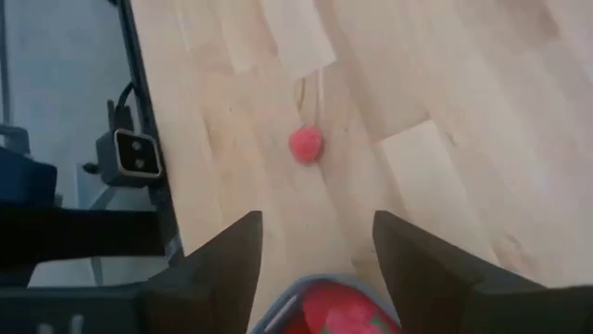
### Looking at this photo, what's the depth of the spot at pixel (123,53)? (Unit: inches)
The spot at pixel (123,53) lies at roughly 14 inches from the camera.

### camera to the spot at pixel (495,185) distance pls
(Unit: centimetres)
From the lens, the spot at pixel (495,185) is about 20 centimetres away.

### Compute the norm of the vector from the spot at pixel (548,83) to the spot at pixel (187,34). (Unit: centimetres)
The distance separating the spot at pixel (548,83) and the spot at pixel (187,34) is roughly 32 centimetres.

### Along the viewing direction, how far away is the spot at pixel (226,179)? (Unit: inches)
Looking through the camera, the spot at pixel (226,179) is about 11 inches away.

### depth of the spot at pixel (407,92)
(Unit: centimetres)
Along the camera's viewing axis, the spot at pixel (407,92) is 23 centimetres out.

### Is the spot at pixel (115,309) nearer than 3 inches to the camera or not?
yep

